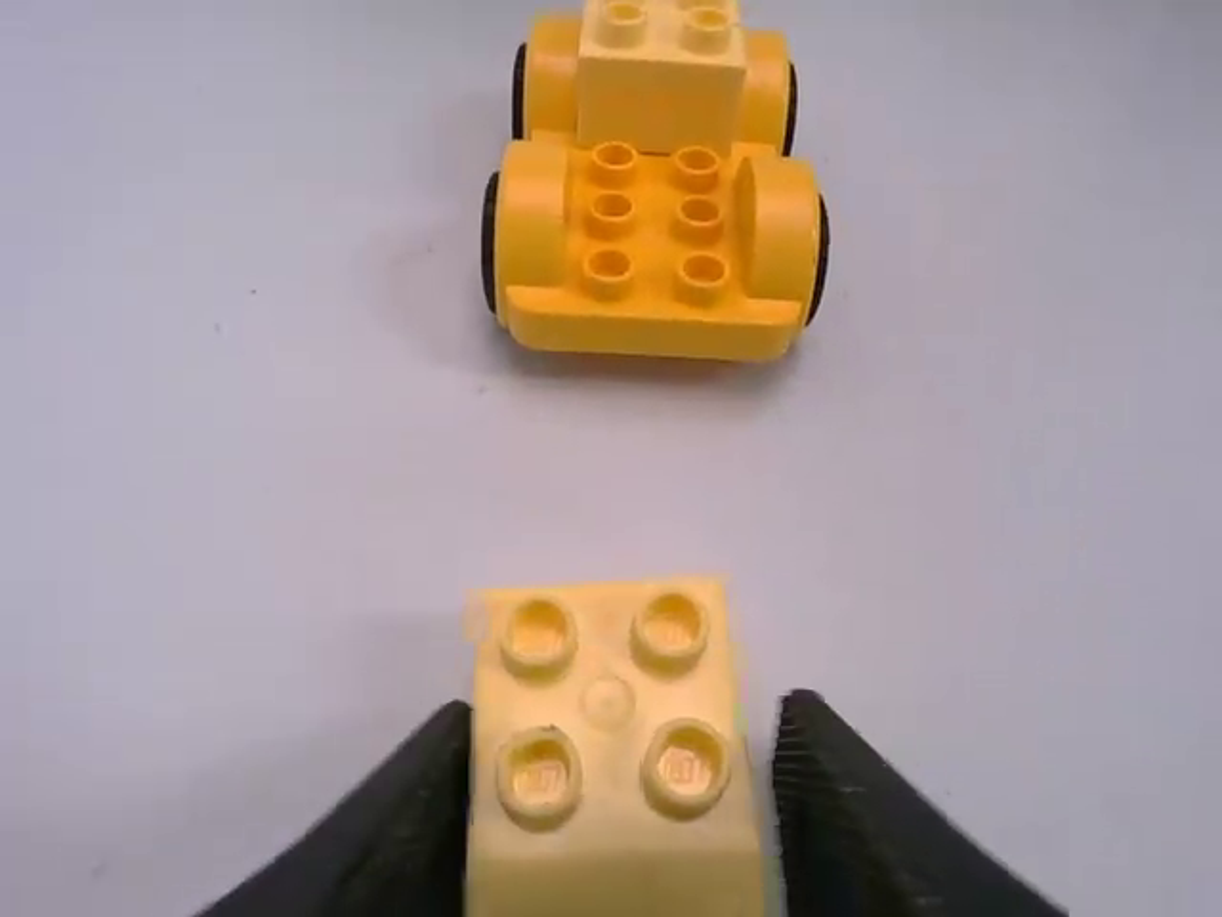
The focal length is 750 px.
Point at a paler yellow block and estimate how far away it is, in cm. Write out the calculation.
Location: (613, 807)
Opposite edges: (474, 747), (743, 747)
Size in the image = 743 - 474 = 269 px
Physical size: about 3.1 cm
Distance from the camera = focal length * physical size / size in the image = 750 * 3.1 / 269 = 8.6 cm
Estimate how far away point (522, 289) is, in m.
0.127
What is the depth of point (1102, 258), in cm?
17.4
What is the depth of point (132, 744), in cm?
10.2
